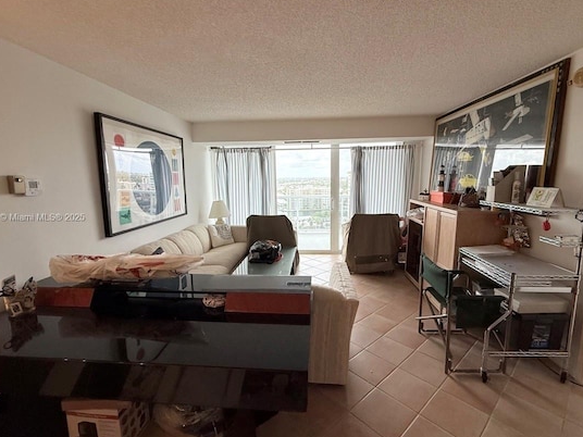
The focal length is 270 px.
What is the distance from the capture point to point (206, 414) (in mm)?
1487

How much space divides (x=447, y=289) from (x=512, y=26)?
5.59 ft

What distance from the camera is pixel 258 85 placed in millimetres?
2456

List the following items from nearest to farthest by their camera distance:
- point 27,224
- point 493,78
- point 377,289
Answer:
point 27,224 < point 493,78 < point 377,289

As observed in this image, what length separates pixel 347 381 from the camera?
1.89m

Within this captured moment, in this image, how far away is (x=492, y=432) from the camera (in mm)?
1494

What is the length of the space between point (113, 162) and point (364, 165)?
146 inches

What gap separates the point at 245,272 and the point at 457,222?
2.16 metres

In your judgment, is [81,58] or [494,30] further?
[81,58]

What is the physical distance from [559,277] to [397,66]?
1861 millimetres

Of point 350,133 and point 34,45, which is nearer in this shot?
point 34,45

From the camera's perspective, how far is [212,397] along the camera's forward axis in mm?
1033

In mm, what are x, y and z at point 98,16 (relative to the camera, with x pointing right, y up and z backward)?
(-1001, 1051, -1410)

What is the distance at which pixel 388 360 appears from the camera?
83.3 inches

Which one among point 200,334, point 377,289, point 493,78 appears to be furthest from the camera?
point 377,289

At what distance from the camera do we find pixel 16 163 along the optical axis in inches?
66.5

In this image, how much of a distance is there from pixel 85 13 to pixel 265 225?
2880 mm

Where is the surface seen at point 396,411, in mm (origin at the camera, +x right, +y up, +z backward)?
(661, -1208, -1647)

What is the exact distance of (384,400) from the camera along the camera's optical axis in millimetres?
1732

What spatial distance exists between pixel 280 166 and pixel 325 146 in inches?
36.4

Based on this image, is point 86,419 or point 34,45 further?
point 34,45

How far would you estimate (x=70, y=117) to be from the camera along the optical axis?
2075 mm

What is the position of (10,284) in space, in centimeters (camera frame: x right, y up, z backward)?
(-168, -39, -164)
